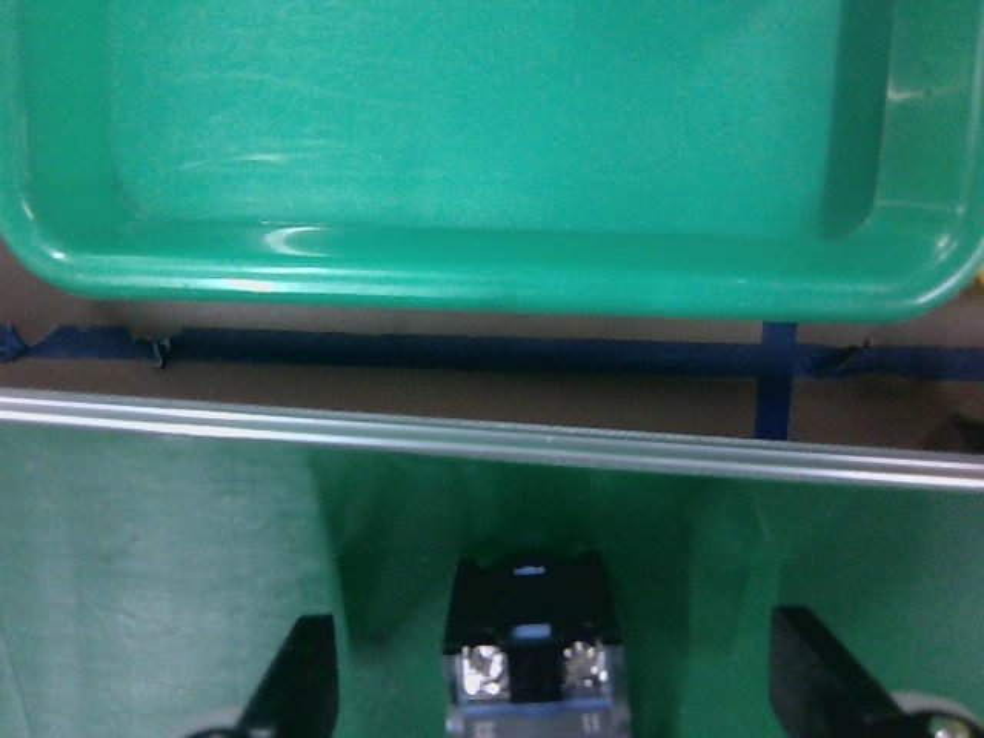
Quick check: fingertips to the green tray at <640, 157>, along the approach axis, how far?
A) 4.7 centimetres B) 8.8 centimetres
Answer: A) 4.7 centimetres
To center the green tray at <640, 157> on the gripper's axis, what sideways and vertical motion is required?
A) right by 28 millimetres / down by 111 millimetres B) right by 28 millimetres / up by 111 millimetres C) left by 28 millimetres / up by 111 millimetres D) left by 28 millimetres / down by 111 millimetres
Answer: B) right by 28 millimetres / up by 111 millimetres
